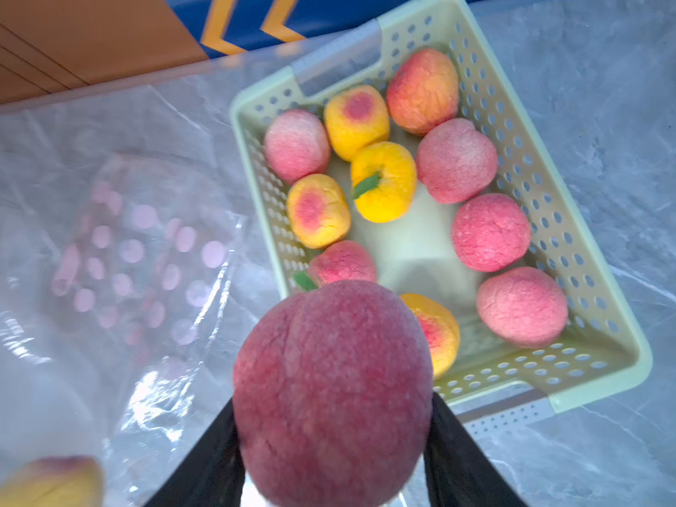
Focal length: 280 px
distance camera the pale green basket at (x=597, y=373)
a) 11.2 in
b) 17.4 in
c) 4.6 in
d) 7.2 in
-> d
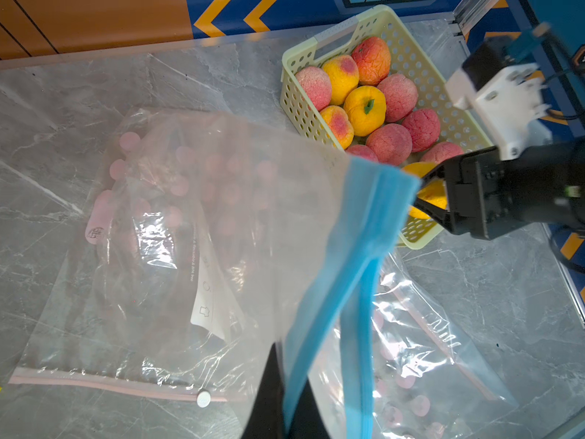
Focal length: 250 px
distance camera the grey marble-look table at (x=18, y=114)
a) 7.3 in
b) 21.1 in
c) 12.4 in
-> c
